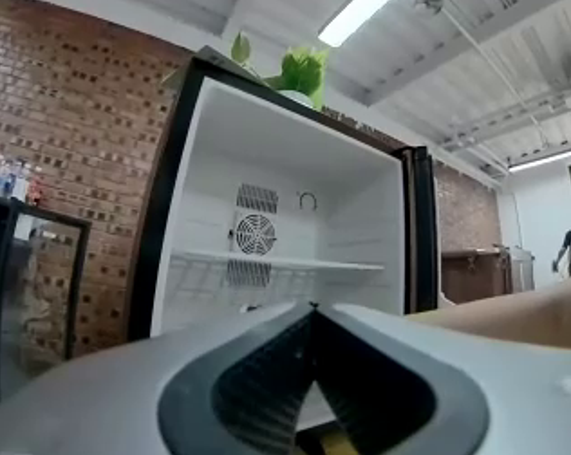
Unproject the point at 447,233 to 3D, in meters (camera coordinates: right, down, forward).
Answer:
(2.093, 0.147, 3.288)

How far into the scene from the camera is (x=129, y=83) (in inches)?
65.27

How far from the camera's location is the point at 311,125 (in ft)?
1.211

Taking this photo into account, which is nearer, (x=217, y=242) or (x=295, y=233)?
(x=217, y=242)

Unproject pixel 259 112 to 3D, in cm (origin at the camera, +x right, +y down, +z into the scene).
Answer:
(-3.7, -15.2, 34.5)

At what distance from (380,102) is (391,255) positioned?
2.747 m

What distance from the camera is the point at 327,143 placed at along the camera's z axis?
1.374 feet

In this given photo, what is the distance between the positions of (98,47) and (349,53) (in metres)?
2.187

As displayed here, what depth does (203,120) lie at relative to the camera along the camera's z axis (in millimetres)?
372

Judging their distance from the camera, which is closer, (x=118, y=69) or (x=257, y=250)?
(x=257, y=250)

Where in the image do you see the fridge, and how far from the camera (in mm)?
[284, 232], 576 mm

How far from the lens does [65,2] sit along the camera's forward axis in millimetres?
1339

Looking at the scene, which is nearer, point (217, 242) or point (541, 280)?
point (217, 242)

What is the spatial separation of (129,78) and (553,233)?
218.62 inches

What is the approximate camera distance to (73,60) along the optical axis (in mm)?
1447

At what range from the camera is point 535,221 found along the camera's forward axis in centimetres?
339.8

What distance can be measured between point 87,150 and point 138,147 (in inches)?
13.11

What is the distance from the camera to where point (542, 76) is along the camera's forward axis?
1951mm
